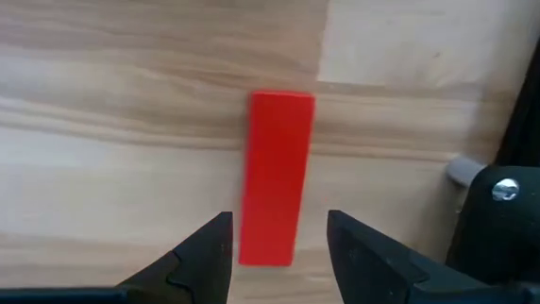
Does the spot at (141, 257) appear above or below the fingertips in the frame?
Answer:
Below
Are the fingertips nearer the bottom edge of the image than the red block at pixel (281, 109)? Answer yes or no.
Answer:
Yes
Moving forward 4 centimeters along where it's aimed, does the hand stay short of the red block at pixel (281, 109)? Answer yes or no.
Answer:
No
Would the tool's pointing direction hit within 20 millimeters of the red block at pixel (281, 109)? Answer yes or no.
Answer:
No
